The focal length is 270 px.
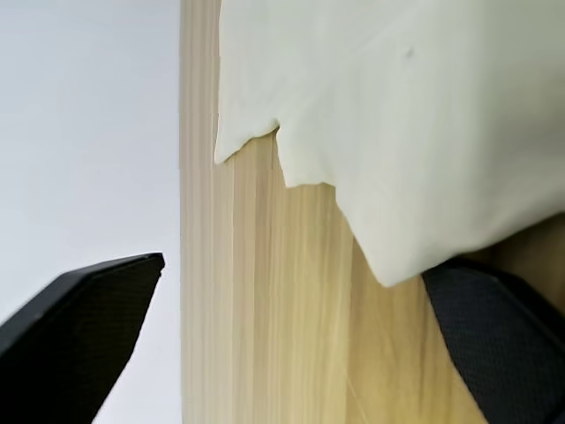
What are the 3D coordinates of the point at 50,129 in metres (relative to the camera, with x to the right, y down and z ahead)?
(-0.444, -0.187, 0.501)

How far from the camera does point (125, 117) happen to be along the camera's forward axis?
56.1 centimetres

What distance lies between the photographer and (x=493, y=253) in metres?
0.084

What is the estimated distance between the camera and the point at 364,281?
0.447ft

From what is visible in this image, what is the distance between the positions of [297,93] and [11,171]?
0.604 metres

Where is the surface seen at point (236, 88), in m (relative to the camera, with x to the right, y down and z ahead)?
(-0.050, -0.139, 0.266)

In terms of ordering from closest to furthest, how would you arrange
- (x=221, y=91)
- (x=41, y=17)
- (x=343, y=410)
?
(x=343, y=410), (x=221, y=91), (x=41, y=17)

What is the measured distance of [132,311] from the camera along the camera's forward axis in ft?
0.254

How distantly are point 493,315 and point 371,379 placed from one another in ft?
0.306

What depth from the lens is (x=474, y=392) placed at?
67 millimetres

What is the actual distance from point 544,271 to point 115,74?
2.331 ft

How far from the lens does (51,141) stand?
50.3 cm

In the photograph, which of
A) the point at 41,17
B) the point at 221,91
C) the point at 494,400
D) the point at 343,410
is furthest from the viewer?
the point at 41,17

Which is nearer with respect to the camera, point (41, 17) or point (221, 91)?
point (221, 91)

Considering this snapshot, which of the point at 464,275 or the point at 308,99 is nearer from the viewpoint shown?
the point at 464,275

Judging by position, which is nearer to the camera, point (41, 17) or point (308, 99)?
point (308, 99)

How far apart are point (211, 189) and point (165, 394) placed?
55.7 cm

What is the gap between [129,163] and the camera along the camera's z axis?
570 millimetres

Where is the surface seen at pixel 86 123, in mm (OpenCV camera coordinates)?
(-392, -207, 525)

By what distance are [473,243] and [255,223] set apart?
0.178 metres

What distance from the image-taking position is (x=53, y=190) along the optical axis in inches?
20.09

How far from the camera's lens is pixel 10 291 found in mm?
500

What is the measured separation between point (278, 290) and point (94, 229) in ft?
1.673
